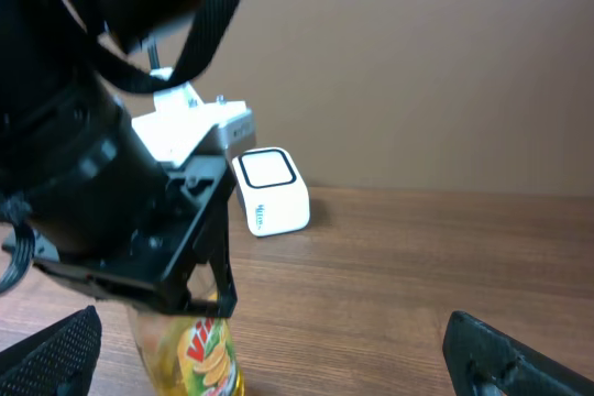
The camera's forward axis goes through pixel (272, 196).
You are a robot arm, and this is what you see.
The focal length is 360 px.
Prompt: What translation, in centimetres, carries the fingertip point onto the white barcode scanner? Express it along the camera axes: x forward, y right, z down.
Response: [38.7, 0.0, -4.0]

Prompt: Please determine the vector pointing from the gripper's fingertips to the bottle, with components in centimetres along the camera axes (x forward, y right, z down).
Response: [9.9, -4.8, 4.5]

